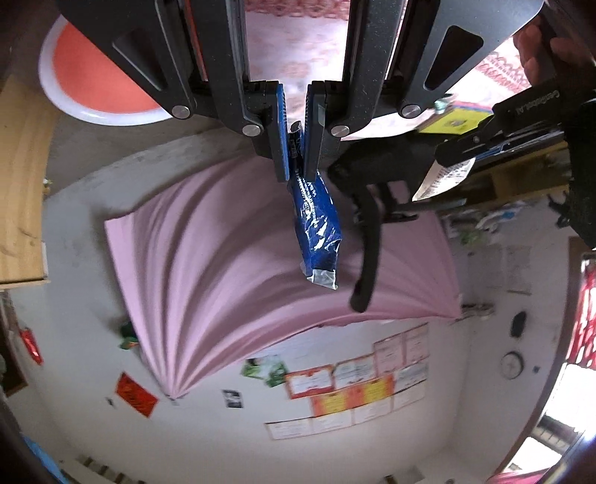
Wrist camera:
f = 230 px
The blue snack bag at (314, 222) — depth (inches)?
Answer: About 5.7 inches
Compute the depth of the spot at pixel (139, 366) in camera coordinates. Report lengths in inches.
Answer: About 40.3 inches
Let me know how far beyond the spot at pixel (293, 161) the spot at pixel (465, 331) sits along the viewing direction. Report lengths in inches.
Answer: About 44.5 inches
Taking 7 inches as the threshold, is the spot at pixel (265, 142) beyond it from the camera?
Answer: Nope
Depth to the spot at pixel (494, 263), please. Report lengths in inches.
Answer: About 40.3 inches
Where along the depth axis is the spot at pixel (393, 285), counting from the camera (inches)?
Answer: About 44.0 inches
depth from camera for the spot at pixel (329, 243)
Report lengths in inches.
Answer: About 6.2 inches
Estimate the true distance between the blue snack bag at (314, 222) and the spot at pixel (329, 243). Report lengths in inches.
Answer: About 0.9 inches
